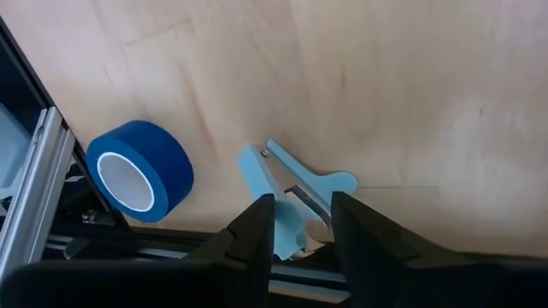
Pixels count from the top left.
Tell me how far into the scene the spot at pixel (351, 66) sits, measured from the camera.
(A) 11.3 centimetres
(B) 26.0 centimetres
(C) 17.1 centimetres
A

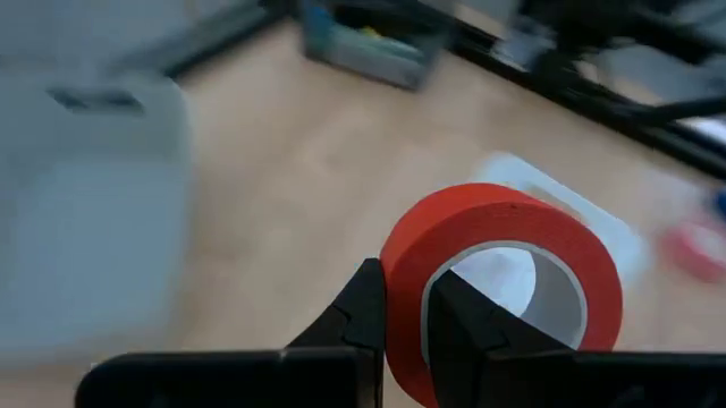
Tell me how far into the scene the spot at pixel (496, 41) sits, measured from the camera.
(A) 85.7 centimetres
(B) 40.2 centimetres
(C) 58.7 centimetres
C

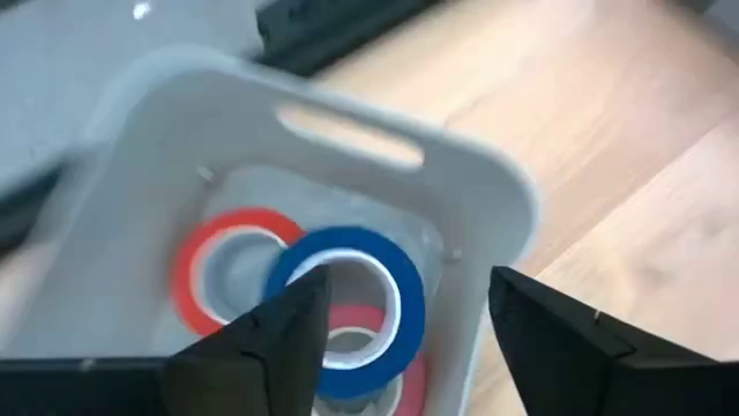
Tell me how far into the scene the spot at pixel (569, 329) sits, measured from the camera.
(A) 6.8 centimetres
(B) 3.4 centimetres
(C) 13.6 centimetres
A

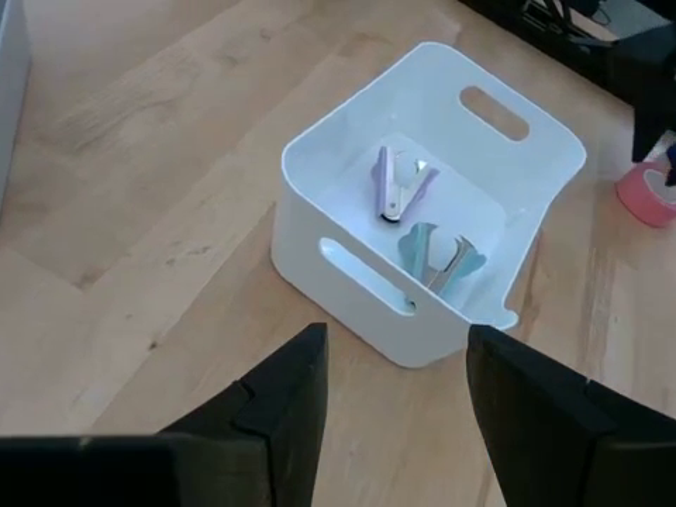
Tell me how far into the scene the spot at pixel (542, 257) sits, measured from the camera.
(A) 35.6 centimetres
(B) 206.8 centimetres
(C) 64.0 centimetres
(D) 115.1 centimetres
A

